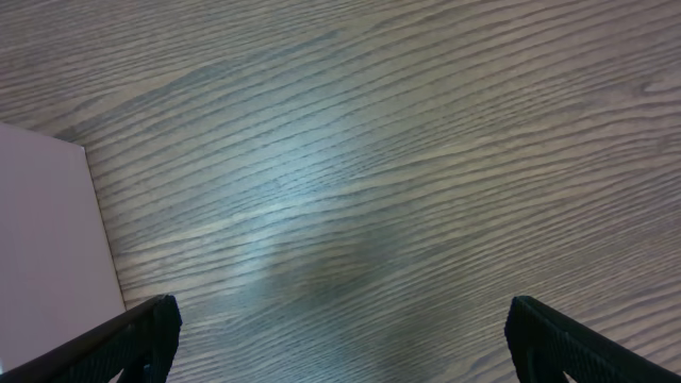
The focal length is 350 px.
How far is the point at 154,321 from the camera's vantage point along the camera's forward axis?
0.086 meters

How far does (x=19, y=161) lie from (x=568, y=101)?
1.292 feet

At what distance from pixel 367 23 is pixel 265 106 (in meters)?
0.109

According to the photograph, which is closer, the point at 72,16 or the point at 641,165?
the point at 72,16

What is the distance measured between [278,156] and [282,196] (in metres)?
0.031

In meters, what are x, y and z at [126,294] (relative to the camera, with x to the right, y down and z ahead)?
(-0.156, 0.077, 0.253)

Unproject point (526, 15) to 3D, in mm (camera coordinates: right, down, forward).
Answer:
(163, -150, 294)

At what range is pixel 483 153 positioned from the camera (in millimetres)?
282

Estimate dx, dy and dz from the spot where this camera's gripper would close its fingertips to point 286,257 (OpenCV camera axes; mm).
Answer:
(-38, 17, 169)

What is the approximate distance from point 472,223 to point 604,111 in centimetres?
15.4

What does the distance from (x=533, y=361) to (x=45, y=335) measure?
222mm

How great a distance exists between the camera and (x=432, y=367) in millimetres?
266

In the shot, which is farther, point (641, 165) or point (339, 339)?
point (641, 165)

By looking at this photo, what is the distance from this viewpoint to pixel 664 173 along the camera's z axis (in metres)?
0.293

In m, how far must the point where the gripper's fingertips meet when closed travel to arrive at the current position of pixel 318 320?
0.180

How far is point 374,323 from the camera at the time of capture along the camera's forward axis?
0.870 ft

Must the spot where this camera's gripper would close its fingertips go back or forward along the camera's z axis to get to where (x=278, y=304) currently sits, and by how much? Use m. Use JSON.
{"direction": "forward", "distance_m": 0.166}

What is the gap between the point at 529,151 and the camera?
0.285 meters

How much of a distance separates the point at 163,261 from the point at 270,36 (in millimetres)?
193

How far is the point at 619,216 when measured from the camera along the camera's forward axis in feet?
0.940

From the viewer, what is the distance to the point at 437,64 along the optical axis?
285 millimetres

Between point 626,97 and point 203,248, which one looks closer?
point 203,248

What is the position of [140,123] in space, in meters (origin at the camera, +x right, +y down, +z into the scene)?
(-0.151, -0.051, 0.263)

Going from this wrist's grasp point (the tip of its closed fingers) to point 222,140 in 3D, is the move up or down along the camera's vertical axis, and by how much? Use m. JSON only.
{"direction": "up", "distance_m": 0.073}

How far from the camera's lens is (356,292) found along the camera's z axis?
0.266 m
